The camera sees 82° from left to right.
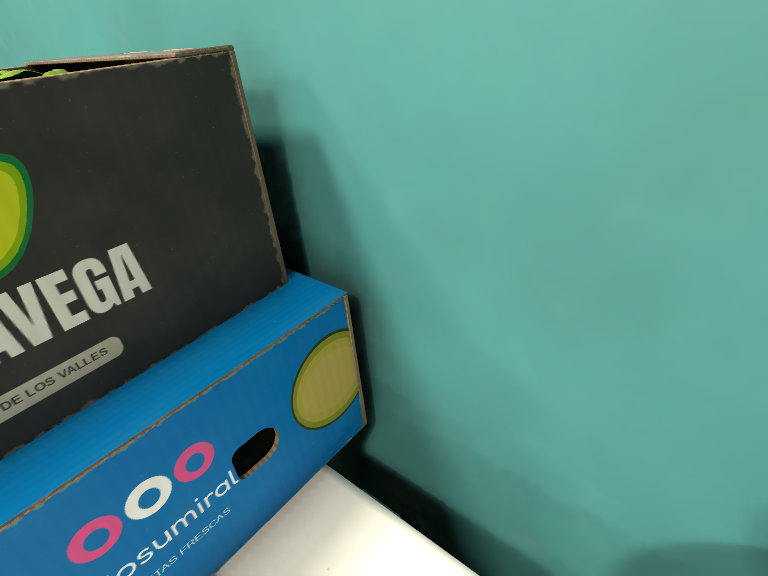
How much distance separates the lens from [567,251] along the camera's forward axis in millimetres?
277

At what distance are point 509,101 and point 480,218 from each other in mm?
79

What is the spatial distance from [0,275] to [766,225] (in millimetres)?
398

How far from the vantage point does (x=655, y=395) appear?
0.933ft

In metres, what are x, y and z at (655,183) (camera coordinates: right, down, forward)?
(0.141, -0.054, 0.229)

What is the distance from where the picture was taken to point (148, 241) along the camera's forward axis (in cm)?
30.8

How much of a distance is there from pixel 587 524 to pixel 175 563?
339 mm

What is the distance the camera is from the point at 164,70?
0.288 metres

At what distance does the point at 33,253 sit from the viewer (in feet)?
0.842

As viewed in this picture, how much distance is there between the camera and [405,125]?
0.312m

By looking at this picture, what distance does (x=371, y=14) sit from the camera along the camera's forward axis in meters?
0.289

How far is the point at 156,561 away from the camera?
1.054 ft

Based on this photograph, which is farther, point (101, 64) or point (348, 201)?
point (101, 64)

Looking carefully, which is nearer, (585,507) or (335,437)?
(585,507)

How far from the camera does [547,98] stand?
0.244 meters

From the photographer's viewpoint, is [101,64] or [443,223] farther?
[101,64]

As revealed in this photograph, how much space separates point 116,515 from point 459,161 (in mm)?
324

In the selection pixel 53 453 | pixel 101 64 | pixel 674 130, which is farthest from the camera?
pixel 101 64

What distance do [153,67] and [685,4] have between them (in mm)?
294

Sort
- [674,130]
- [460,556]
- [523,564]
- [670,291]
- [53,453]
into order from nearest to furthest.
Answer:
[674,130] < [670,291] < [53,453] < [523,564] < [460,556]

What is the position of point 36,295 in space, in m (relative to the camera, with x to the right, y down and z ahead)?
(-0.208, 0.004, 0.263)

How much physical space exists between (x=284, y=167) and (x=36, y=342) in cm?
24.3

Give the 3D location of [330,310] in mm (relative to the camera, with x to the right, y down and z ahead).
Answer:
(-48, 20, 394)
